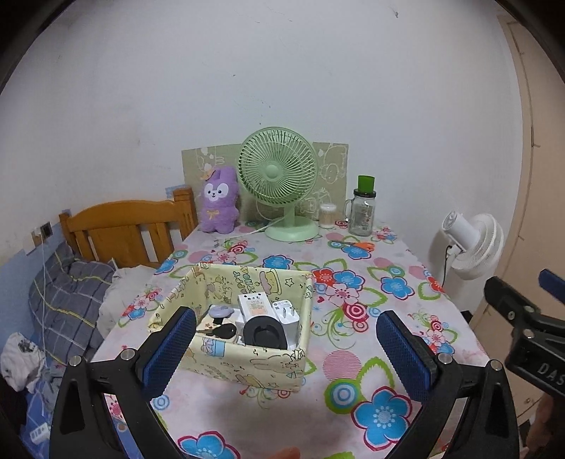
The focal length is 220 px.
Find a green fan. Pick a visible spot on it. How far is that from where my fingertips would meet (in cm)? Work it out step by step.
Where the fingertips would meet: at (284, 303), depth ~ 13.1 cm
Green fan: at (277, 163), depth ~ 50.6 cm
Forward = object depth - fingertip depth = 50.6 - 13.1 = 37.5 cm
Right of the fingertips ~ -1.7 cm
Down from the fingertips ~ -24.0 cm
Straight-line distance = sqrt(forward**2 + right**2 + down**2) = sqrt(37.5**2 + (-1.7)**2 + (-24.0)**2) = 44.6 cm
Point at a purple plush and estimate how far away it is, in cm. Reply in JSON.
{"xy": [218, 215], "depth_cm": 68.8}
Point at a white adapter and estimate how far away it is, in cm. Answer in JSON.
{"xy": [283, 308], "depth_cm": 31.1}
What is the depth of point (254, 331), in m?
0.26
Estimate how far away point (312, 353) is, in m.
0.30
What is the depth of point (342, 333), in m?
0.34
